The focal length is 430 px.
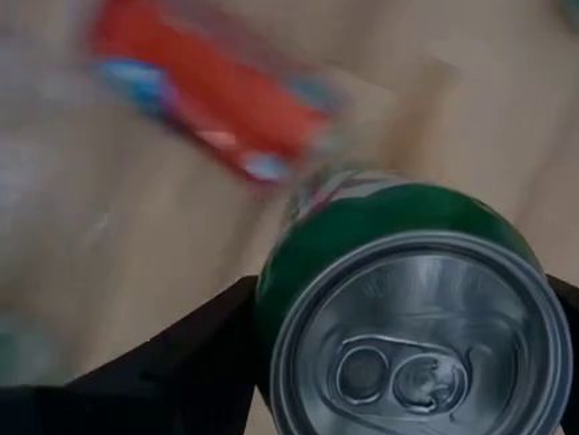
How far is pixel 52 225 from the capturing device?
0.930ft

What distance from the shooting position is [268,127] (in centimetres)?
19.0

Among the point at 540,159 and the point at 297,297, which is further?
the point at 540,159

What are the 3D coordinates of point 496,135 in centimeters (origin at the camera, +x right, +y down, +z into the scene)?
(11.8, -4.6, 23.3)

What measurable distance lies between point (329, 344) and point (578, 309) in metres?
0.048

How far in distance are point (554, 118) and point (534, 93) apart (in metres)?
0.019

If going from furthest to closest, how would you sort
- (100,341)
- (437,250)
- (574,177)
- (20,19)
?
(100,341) > (20,19) > (574,177) > (437,250)

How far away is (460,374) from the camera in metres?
0.078

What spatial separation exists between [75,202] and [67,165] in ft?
0.074

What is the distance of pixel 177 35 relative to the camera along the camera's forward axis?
18.9 centimetres

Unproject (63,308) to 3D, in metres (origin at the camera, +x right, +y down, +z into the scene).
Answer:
(-0.143, 0.058, 0.295)

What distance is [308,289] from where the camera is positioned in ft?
0.254

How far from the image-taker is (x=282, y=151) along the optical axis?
0.191m

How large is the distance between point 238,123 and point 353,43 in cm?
9.0

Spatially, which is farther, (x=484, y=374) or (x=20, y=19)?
(x=20, y=19)

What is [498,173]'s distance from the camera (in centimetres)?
23.7

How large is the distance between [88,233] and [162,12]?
15.0cm

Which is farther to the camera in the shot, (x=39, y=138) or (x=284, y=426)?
(x=39, y=138)

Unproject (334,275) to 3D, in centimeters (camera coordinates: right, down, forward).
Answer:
(0.8, 1.0, 7.7)

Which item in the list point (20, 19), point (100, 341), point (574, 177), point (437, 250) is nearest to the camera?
point (437, 250)

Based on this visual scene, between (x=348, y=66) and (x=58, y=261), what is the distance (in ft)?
0.701

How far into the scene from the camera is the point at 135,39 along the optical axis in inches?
7.49

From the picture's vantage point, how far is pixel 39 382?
288 mm
